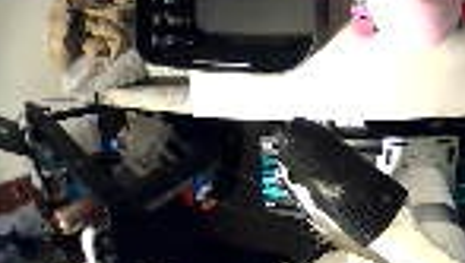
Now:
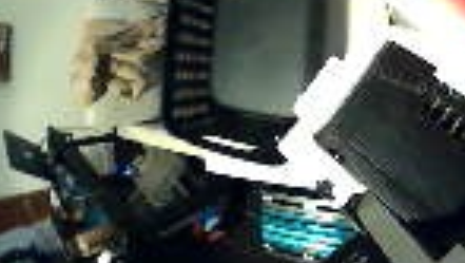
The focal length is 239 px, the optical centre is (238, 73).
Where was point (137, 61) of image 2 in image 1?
[113, 17]
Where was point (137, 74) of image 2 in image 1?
[114, 30]
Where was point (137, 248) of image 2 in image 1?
[123, 221]
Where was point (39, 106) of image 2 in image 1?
[18, 86]
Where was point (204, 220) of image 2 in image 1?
[195, 188]
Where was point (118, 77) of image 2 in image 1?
[94, 36]
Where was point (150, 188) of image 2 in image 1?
[136, 158]
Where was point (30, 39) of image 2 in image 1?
[4, 17]
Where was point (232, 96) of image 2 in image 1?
[219, 23]
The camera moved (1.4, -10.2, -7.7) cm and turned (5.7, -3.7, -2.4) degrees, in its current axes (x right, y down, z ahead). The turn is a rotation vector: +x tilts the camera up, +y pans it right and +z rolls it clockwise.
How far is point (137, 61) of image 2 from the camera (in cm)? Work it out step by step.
Match in image 1: (113, 17)
Lens distortion: too large to triangulate
Estimated depth ≈ 100.9 cm
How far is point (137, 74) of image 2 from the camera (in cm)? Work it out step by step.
Match in image 1: (114, 30)
Lens distortion: too large to triangulate
Estimated depth ≈ 100.0 cm
